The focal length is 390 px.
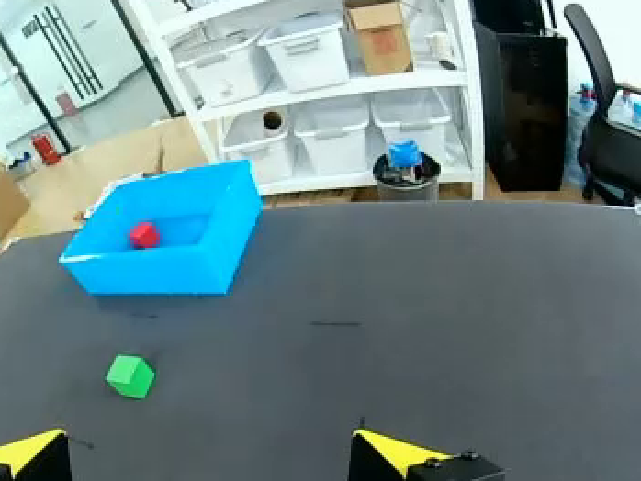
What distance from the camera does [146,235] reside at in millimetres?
479

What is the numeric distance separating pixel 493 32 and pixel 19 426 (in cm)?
172.8

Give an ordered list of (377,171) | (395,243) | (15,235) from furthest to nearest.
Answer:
1. (15,235)
2. (377,171)
3. (395,243)

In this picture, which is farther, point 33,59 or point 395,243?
point 33,59

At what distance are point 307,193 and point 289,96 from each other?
0.500 m

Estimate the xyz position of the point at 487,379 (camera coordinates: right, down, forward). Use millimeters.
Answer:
(136, 100, 271)

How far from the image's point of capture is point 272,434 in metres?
0.271

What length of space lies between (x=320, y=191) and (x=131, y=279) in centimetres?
137.9

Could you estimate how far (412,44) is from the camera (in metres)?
1.518

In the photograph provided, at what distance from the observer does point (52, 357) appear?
0.378 meters

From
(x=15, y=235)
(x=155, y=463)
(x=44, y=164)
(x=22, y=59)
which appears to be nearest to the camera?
(x=155, y=463)

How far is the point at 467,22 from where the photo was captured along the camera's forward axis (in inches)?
43.09

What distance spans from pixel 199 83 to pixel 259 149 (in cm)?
37.5

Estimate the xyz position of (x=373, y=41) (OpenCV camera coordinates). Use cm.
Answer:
(21.9, -69.2, 122.4)

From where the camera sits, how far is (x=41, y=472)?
0.204ft

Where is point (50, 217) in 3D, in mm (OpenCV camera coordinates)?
(-1994, -246, 2422)

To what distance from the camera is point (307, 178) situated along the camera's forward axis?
1.649 m

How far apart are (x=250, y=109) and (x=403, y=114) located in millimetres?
614

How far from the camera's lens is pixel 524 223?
39.2cm

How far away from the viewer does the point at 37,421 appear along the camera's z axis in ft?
0.999

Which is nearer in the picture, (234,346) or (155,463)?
(155,463)

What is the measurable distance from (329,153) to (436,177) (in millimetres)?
450

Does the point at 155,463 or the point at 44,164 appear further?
the point at 44,164
